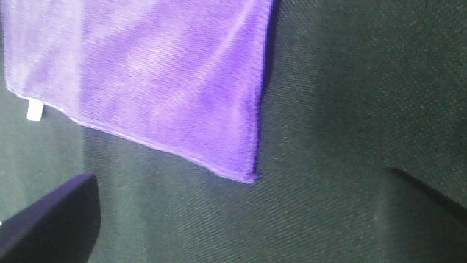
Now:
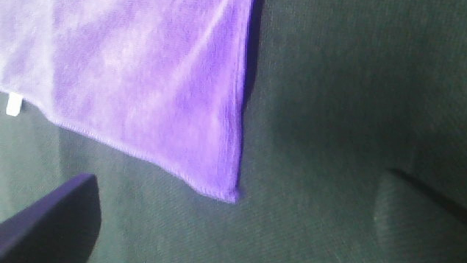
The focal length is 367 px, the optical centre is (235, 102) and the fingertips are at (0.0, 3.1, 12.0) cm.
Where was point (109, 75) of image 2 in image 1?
[135, 78]
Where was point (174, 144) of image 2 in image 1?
[196, 135]
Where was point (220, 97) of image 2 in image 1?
[241, 92]
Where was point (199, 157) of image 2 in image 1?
[221, 145]
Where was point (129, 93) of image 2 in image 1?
[154, 93]
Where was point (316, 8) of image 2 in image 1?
[325, 14]
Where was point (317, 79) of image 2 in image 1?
[326, 73]
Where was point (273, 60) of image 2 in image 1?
[288, 58]
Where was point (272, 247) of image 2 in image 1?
[287, 222]
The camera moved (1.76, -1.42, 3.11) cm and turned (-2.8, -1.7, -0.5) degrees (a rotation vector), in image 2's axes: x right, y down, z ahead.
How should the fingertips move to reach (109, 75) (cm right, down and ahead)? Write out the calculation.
In image 1: (135, 78)
Lens distortion: small
Corrected for the turn = (135, 78) rotated by (2.8, 1.7, 0.5) degrees = (146, 59)
Disparity in x = 146 − 109 = 37 px
Pixels from centre = 146 − 235 = -89 px
Depth = (focal length × move right − pixels from centre × move ahead) ÷ disparity = (367 × 1.76 − (-89) × 3.11) ÷ 37 = (645.92 − (-276.79)) ÷ 37 = 922.71 ÷ 37 = 24.9 cm
Right of the camera = (x − centre x) × depth ÷ focal length = (109 − 235) × 24.9 ÷ 367 = -8.5 cm
Down from the camera = (y − centre y) × depth ÷ focal length = (75 − 102) × 24.9 ÷ 367 = -1.8 cm
Offset = (right, down, depth) − fingertips = (-8.5, -1.8, 24.9) − (0.0, 3.1, 12.0) = (-8.5, -4.9, 12.9) cm
Would the fingertips close on that exact spot? no
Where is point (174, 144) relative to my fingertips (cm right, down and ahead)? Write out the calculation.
In image 1: (196, 135)
Lens distortion: small
Corrected for the turn = (196, 135) rotated by (2.8, 1.7, 0.5) degrees = (207, 117)
Disparity in x = 207 − 174 = 33 px
Pixels from centre = 207 − 235 = -28 px
Depth = (focal length × move right − pixels from centre × move ahead) ÷ disparity = (367 × 1.76 − (-28) × 3.11) ÷ 33 = (645.92 − (-87.08)) ÷ 33 = 733 ÷ 33 = 22.2 cm
Right of the camera = (x − centre x) × depth ÷ focal length = (174 − 235) × 22.2 ÷ 367 = -3.7 cm
Down from the camera = (y − centre y) × depth ÷ focal length = (144 − 102) × 22.2 ÷ 367 = 2.5 cm
Offset = (right, down, depth) − fingertips = (-3.7, 2.5, 22.2) − (0.0, 3.1, 12.0) = (-3.7, -0.6, 10.2) cm
Would the fingertips close on that exact spot? no
